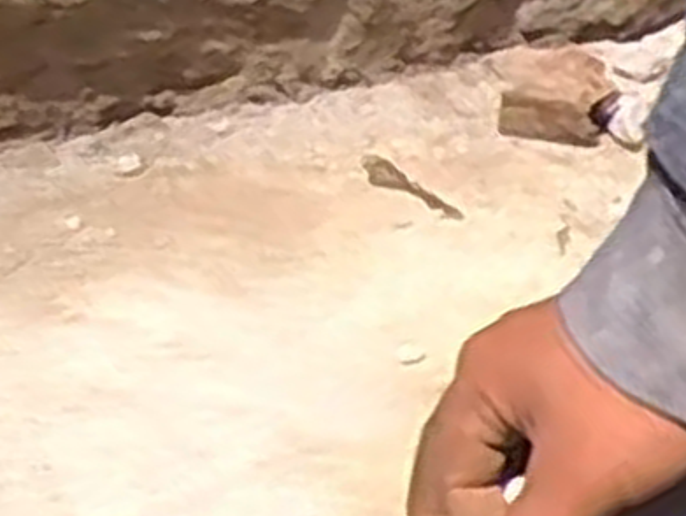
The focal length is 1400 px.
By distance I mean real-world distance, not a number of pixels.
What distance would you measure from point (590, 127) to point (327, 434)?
0.285 meters

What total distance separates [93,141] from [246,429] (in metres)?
0.246

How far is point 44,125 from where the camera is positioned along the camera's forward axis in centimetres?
84.6

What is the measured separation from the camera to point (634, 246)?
375 millimetres

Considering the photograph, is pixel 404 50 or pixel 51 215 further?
pixel 404 50

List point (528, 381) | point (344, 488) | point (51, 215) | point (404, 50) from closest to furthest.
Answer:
point (528, 381), point (344, 488), point (51, 215), point (404, 50)

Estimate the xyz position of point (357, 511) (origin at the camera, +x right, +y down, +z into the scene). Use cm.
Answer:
(0.6, 11.8, 66.6)

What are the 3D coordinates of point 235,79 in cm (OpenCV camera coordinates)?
(-6.7, -11.2, 87.9)

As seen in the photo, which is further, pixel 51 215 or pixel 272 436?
pixel 51 215

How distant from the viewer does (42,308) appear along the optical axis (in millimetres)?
756

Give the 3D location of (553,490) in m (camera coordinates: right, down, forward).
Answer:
(0.057, 0.063, 0.391)

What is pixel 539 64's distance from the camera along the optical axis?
34.47 inches

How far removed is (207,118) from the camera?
0.882 metres

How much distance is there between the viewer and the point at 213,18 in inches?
33.04

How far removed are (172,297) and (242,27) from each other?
0.188 meters

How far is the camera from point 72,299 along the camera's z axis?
0.764m

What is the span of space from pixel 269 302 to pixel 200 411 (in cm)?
8.9

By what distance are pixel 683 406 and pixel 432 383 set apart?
35.7 centimetres

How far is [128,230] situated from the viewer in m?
0.806

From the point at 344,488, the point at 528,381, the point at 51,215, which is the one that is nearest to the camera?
the point at 528,381

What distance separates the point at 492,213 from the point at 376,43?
141 millimetres

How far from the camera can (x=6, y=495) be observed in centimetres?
66.1

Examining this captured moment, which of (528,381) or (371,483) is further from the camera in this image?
(371,483)
